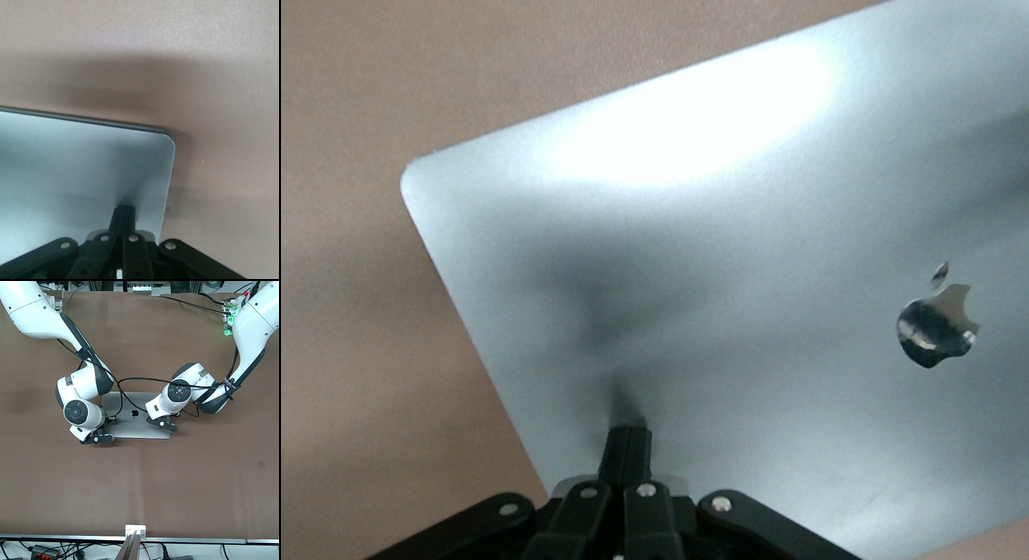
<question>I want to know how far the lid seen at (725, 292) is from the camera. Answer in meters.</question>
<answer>0.154 m</answer>
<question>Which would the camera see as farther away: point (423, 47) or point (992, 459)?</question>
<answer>point (992, 459)</answer>
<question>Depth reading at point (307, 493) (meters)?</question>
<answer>0.159 m</answer>
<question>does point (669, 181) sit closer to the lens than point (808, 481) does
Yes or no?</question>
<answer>yes</answer>
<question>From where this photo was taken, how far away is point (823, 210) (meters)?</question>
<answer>0.151 m</answer>
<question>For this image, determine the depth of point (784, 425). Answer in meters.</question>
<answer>0.171 m</answer>
